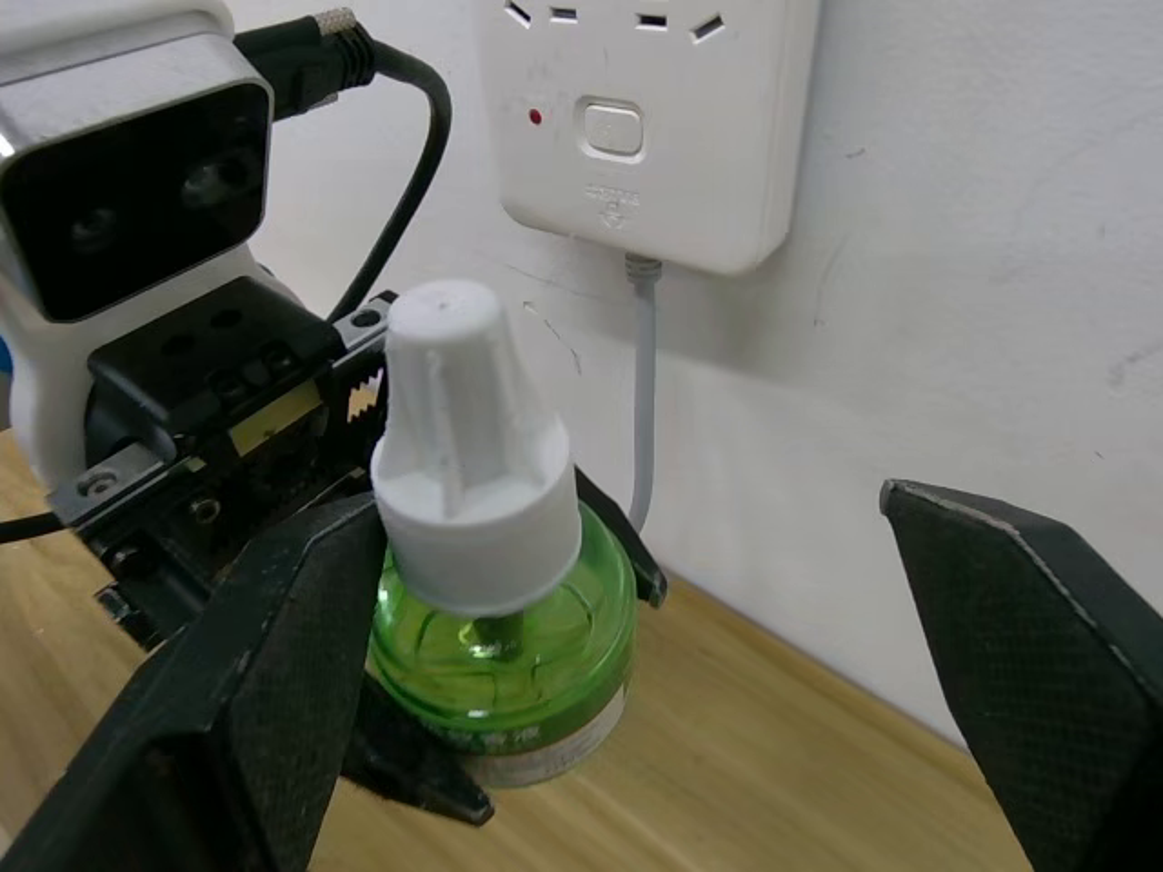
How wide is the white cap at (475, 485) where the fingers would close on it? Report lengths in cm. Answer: About 2.5 cm.
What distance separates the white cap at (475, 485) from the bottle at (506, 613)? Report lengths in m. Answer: About 0.020 m.
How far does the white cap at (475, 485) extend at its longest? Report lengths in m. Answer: About 0.044 m.
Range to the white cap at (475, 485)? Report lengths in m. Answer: About 0.087 m.
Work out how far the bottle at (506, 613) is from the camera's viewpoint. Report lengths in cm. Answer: About 9.6 cm.
